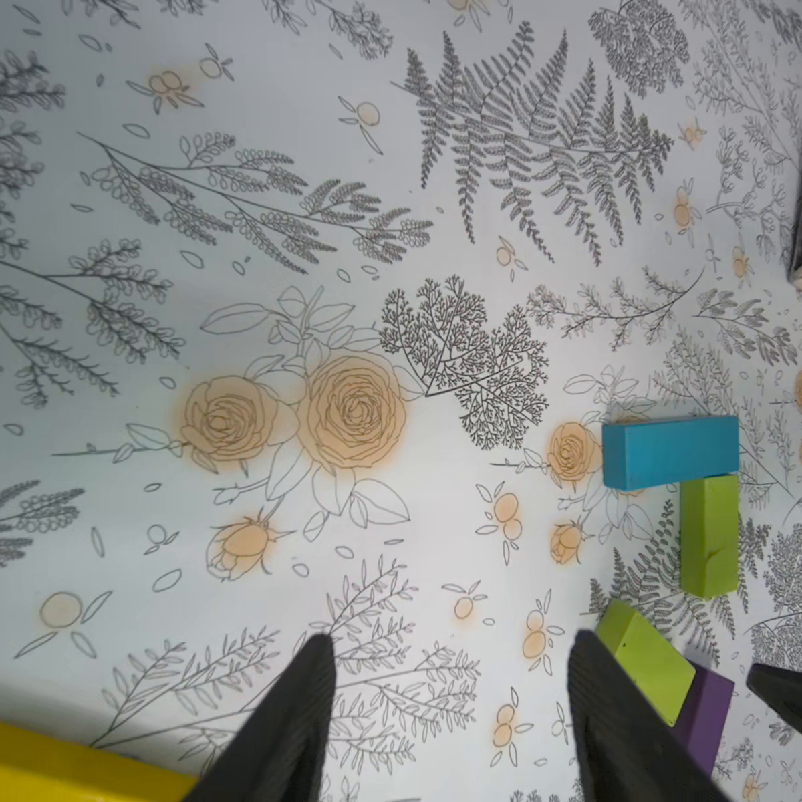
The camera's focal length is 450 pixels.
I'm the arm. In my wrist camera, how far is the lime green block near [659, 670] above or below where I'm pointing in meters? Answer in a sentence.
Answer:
In the gripper frame, the lime green block near [659, 670]'s up/down displacement from the approach line is 0.120 meters down.
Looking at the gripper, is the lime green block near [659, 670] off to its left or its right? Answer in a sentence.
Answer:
In the photo, the lime green block near [659, 670] is found to the right of the gripper.
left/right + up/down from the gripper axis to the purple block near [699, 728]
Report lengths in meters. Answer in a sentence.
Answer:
Lining the jaws up with the purple block near [699, 728] requires a translation of 0.132 meters right and 0.160 meters down.
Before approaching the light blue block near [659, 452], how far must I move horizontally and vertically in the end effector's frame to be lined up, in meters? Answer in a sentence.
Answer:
Aligning the claw with the light blue block near [659, 452] in the gripper's own frame takes 0.104 meters right and 0.033 meters down.
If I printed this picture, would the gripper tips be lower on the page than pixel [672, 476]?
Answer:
Yes.
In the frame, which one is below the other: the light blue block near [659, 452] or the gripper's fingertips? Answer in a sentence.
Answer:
In the frame, the gripper's fingertips are below the light blue block near [659, 452].
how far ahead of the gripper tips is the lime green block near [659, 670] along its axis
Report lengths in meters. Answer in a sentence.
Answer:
Depth-wise, along the approach, the lime green block near [659, 670] lies in front of the fingers by 0.077 meters.
